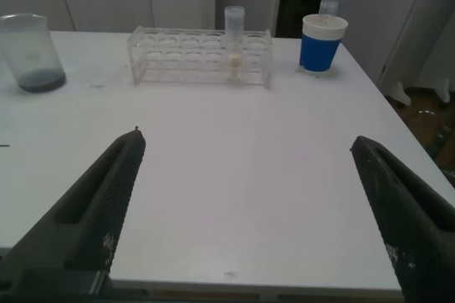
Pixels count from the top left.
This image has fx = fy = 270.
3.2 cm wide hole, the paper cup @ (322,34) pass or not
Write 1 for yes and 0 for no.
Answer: 0
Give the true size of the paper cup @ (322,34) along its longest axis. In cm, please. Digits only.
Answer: 9.0
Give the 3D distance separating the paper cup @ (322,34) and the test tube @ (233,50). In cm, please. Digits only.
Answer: 15.7
